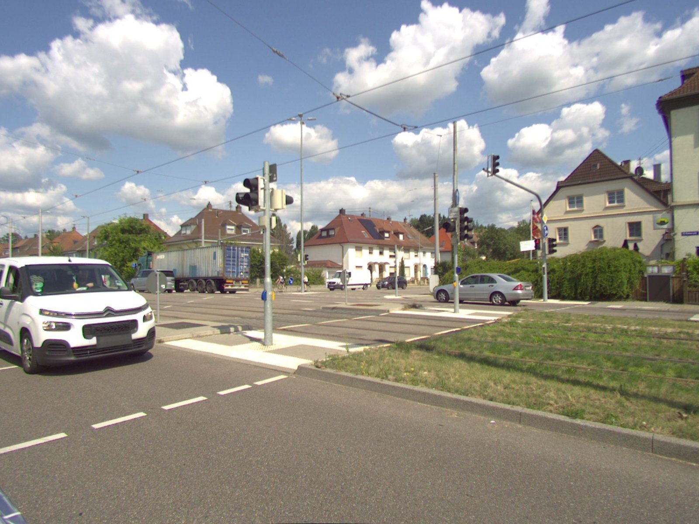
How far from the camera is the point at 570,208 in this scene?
44040mm

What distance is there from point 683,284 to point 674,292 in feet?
1.67

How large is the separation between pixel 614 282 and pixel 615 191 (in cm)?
2437

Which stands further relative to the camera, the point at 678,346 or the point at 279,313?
the point at 279,313

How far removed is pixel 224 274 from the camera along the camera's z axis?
32.3 m

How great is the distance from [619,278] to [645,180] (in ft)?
100

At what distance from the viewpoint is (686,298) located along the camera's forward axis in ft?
65.3

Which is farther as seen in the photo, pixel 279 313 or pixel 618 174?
pixel 618 174

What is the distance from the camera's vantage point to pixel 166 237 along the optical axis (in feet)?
214

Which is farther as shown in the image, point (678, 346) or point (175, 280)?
point (175, 280)

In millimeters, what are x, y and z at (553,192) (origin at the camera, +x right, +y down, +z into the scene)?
(20164, -6702, 44728)

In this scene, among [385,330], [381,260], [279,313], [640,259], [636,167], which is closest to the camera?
[385,330]

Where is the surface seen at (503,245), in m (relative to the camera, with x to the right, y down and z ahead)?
(18.97, -2.04, 55.25)

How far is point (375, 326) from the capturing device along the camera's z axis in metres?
11.5

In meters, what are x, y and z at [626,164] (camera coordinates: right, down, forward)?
(30.86, -10.63, 50.82)

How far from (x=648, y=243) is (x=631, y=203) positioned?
3715mm

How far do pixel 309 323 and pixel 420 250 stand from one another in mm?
67114

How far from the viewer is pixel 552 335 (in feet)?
29.7

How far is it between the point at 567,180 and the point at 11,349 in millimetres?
47026

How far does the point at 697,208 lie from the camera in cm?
2324

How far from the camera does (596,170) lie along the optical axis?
42879 millimetres

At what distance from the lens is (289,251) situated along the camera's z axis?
59.5 m

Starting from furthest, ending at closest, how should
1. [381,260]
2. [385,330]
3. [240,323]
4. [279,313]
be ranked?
[381,260] > [279,313] > [240,323] > [385,330]
